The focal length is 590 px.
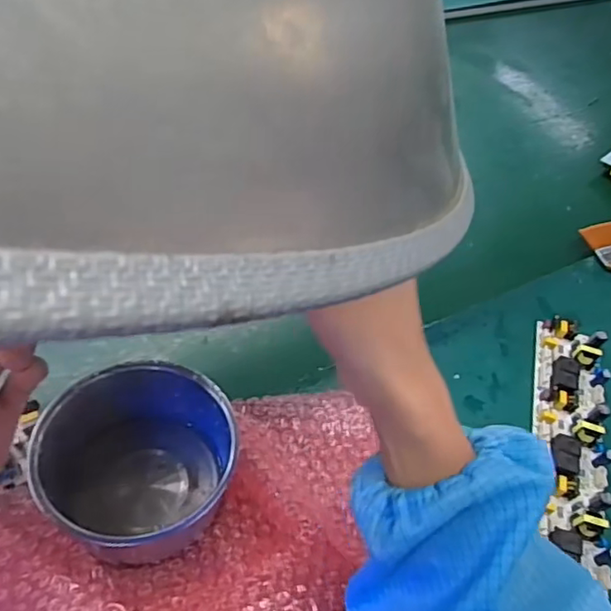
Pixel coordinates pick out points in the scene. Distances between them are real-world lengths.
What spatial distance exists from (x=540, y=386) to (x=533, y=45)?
0.738 metres

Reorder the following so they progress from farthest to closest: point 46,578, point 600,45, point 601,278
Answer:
point 600,45
point 601,278
point 46,578

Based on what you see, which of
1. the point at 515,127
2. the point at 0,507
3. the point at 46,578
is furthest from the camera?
the point at 515,127

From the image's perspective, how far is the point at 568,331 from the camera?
0.545 m

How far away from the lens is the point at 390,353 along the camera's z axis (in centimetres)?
27.3

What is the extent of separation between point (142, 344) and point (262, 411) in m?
0.126

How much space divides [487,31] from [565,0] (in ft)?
0.651

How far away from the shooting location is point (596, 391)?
1.692 ft

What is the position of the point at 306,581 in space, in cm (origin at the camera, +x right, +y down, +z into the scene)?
(0.1, 18.3, 39.0)

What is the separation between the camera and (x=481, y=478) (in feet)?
0.860

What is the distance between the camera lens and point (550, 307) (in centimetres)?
56.7

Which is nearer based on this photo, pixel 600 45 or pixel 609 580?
pixel 609 580

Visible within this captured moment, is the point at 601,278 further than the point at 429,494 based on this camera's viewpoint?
Yes

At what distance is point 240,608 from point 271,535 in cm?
4.9

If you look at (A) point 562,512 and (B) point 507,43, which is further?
(B) point 507,43

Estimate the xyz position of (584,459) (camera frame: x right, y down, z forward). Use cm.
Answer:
(23.2, 12.8, 48.1)

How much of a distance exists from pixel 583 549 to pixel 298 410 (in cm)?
24.1

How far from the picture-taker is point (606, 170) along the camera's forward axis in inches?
29.19

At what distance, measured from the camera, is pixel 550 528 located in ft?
1.438

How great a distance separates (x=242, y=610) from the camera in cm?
37.3

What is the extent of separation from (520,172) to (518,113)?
0.147m

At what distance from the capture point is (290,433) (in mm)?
446

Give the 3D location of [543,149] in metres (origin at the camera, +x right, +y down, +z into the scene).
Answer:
(0.327, -0.214, 0.800)
